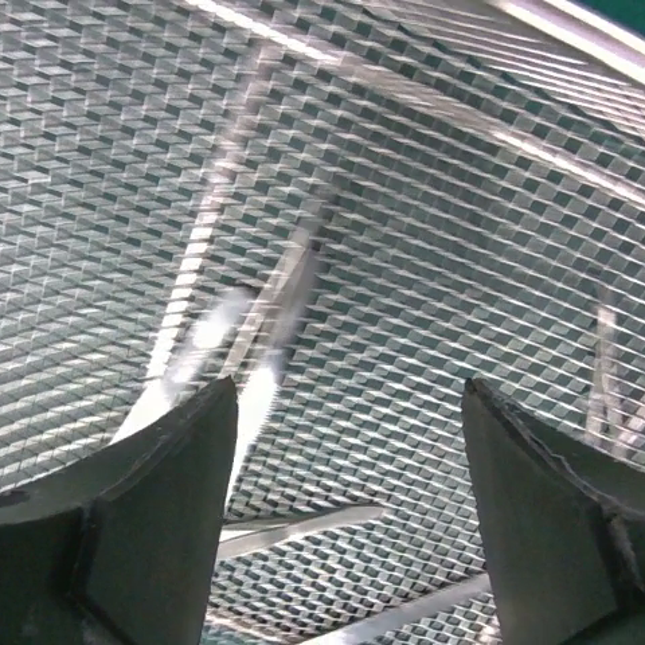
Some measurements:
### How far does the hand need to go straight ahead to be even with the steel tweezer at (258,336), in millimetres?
Something like 34 mm.

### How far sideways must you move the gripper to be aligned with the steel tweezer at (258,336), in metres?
Maybe 0.029 m left.

